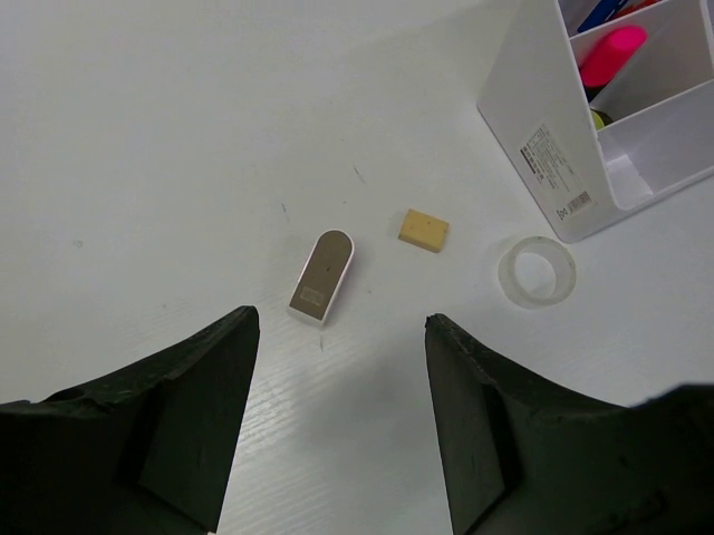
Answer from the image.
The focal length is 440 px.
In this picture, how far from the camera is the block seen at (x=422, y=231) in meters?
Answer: Roughly 0.32 m.
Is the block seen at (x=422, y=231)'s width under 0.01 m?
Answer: No.
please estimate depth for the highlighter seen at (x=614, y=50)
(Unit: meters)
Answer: Roughly 0.26 m.
